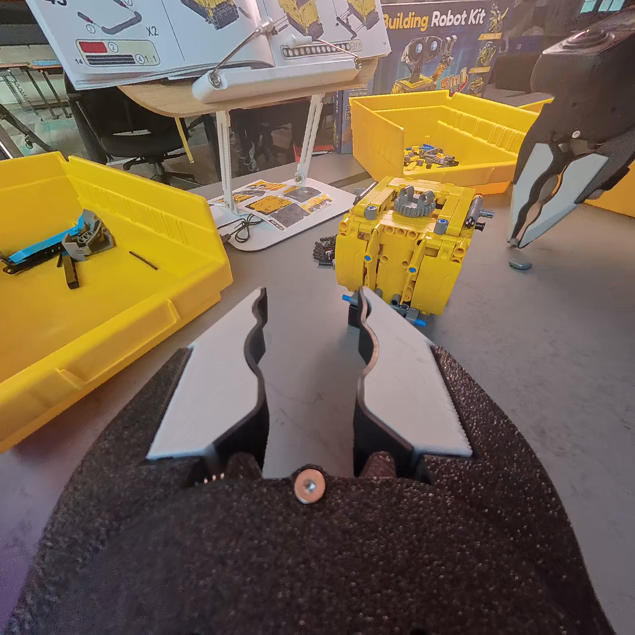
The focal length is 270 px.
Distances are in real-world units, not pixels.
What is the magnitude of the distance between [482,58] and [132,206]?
706 millimetres

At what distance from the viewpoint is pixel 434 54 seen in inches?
20.20

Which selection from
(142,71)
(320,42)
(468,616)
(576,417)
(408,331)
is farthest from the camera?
(320,42)

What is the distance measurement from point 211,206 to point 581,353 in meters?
0.490

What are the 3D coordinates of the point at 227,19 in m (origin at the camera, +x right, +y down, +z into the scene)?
(-0.079, -0.261, 0.233)

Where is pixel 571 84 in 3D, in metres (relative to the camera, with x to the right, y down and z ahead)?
(0.178, -0.164, 0.188)

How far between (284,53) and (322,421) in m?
0.365

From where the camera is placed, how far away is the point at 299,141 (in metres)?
2.135

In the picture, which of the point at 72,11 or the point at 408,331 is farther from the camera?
the point at 72,11

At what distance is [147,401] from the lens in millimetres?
73

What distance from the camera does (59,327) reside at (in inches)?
9.94

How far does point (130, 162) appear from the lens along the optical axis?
1860 millimetres

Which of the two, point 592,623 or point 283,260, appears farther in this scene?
point 283,260

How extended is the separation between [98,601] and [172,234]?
28.6 centimetres

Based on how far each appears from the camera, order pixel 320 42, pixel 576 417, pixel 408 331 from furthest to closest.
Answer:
pixel 320 42, pixel 576 417, pixel 408 331

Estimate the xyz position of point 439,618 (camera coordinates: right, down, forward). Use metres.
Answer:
(0.017, 0.043, 0.038)

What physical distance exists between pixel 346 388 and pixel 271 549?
0.167 metres

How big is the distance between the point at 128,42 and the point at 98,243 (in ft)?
0.768

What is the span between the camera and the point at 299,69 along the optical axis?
28.0 cm

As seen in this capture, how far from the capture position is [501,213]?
0.394 m

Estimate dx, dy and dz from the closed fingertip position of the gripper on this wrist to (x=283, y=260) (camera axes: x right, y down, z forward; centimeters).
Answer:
(-4.3, -5.7, 17.8)

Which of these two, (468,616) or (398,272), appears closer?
(468,616)

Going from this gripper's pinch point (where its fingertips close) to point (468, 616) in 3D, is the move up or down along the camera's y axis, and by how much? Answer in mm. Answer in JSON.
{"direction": "down", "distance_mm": 57}

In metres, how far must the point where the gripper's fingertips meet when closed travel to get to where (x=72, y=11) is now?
0.267

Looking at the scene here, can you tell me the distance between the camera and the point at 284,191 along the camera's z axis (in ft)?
1.454

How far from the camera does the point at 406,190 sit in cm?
19.5

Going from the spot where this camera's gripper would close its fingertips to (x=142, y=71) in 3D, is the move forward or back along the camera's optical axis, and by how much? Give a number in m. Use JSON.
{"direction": "forward", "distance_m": 0.062}
